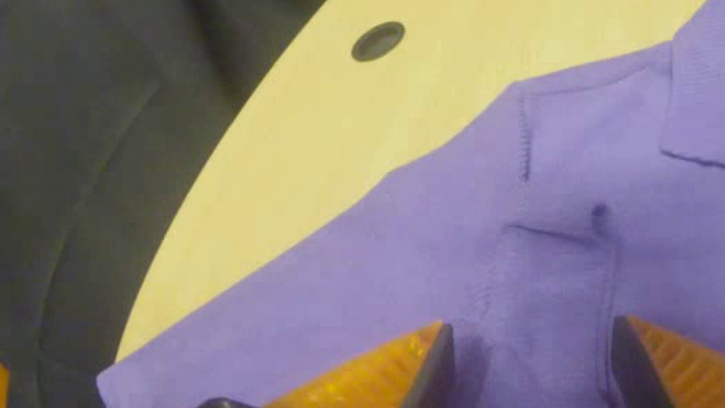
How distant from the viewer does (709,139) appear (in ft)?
0.531

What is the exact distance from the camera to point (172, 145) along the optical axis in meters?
0.920

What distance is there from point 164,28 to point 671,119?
2.453 ft

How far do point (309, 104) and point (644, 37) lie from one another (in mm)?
283

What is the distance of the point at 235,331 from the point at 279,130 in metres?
0.203

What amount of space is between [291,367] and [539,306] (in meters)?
0.144

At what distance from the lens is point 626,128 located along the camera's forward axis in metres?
0.198

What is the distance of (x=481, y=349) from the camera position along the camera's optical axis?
6.64 inches

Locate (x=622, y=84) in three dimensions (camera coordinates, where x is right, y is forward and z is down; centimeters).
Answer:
(14.5, 21.0, -7.5)

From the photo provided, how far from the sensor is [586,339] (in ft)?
0.502

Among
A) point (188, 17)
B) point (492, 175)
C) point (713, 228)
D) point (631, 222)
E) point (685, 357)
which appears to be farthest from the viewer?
point (188, 17)

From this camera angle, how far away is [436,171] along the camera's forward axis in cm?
25.4

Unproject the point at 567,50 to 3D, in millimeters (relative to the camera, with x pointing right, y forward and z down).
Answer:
(136, 261, -119)

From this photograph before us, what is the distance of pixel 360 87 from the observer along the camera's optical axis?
1.184 ft

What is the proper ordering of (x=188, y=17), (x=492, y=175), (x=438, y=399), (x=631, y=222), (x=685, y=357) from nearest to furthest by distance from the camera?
(x=685, y=357), (x=438, y=399), (x=631, y=222), (x=492, y=175), (x=188, y=17)

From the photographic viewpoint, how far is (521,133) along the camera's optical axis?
0.229 m

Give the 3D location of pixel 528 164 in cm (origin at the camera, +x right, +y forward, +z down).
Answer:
(8.8, 22.3, -2.3)

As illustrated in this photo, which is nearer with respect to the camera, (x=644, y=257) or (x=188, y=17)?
(x=644, y=257)

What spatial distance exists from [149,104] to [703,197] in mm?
927

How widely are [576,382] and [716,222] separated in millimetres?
99

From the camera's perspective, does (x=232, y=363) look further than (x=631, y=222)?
Yes

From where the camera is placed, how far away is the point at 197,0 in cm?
67.5

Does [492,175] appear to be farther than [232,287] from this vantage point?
No
